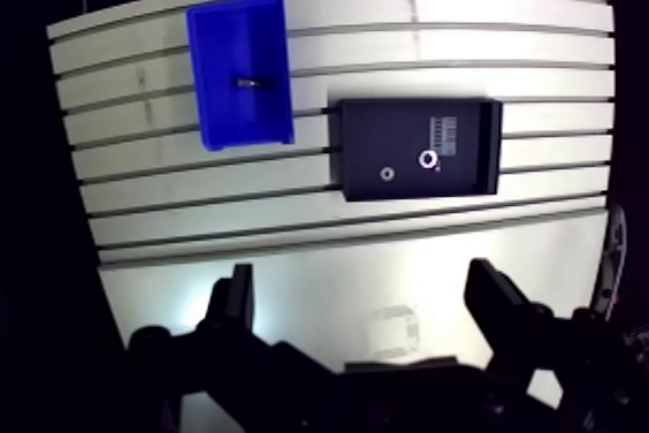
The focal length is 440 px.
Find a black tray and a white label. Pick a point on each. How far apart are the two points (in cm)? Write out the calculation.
Black tray: at (374, 131), depth: about 53.6 cm
White label: at (445, 126), depth: about 53.1 cm
Offset in the image plane: about 9.5 cm
Depth offset = 53.6 - 53.1 = 0.5 cm
Straight-line distance = sqrt(offset in the image plane^2 + depth offset^2) = sqrt(9.5^2 + 0.5^2) = 9.5 cm
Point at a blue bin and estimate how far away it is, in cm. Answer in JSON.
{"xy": [215, 130], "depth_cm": 51.6}
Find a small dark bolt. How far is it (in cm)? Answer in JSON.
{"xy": [246, 84], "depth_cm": 51.0}
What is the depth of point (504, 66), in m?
0.51
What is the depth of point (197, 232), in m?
0.59
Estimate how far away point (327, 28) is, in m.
0.50
